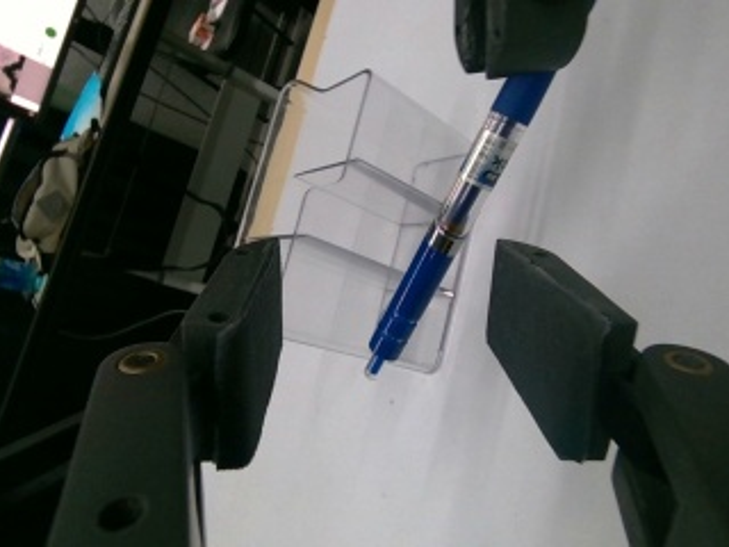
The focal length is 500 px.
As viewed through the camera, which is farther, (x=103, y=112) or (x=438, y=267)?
(x=103, y=112)

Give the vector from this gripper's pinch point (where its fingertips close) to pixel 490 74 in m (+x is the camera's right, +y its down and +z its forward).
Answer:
(0.025, -0.059, 0.015)

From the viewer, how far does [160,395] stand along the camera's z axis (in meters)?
0.064

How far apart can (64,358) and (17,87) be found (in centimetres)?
82.4

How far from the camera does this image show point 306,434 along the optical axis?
33.1 centimetres

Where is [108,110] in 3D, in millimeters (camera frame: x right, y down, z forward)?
(-581, -368, 1102)

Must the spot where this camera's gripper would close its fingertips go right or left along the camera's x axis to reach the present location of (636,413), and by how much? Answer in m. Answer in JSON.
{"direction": "right", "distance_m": 0.030}

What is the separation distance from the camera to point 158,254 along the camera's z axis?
5.665 ft

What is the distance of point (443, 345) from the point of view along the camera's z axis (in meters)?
0.260

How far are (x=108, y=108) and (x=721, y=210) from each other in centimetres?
123.4

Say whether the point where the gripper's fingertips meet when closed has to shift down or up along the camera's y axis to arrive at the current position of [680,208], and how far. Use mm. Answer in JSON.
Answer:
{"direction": "up", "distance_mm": 32}

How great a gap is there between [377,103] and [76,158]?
113.3 cm

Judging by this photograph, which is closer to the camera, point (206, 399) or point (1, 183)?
point (206, 399)

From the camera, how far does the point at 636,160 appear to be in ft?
0.683

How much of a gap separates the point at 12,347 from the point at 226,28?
4.475 ft

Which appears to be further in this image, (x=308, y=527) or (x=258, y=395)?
(x=308, y=527)

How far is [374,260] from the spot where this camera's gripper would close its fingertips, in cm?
11.6

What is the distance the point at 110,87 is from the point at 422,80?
1.148m

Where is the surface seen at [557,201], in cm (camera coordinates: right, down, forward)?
(9.0, -3.4, 23.2)

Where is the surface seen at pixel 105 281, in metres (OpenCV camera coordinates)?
(-0.977, 0.030, 1.841)

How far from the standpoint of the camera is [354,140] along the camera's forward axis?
21.9cm

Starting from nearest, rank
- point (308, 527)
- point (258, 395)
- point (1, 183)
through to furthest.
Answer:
point (258, 395)
point (308, 527)
point (1, 183)

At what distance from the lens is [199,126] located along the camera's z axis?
2.080 meters

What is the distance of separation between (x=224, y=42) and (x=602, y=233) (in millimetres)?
2004

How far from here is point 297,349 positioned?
1.211 feet

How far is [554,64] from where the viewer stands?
0.418 feet

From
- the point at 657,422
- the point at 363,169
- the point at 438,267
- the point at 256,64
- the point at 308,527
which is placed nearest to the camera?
the point at 657,422
